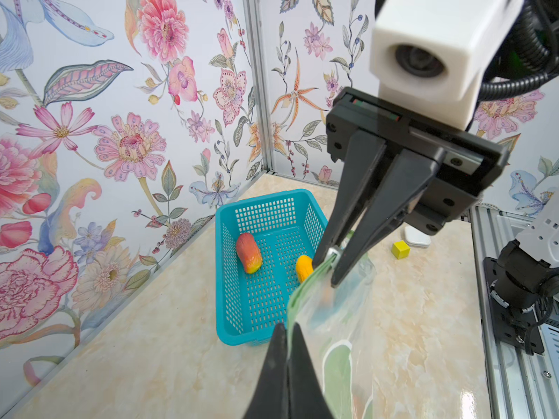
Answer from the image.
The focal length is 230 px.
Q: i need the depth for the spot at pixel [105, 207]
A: 50.2 cm
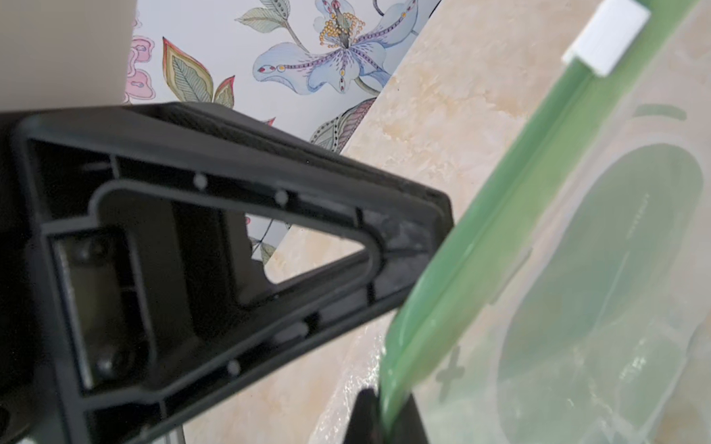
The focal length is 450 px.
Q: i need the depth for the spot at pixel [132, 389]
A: 9.6 cm
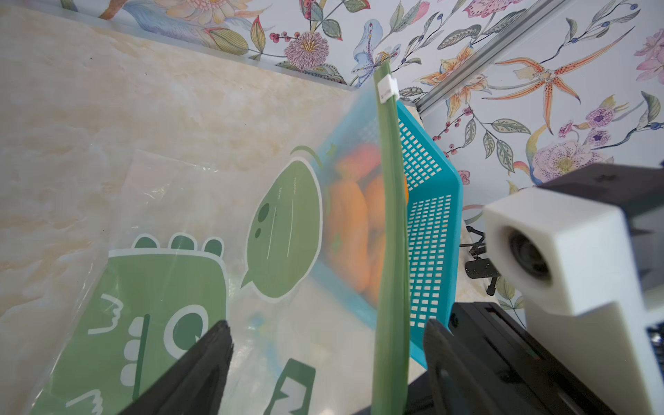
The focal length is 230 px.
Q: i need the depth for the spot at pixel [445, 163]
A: 46.1 cm
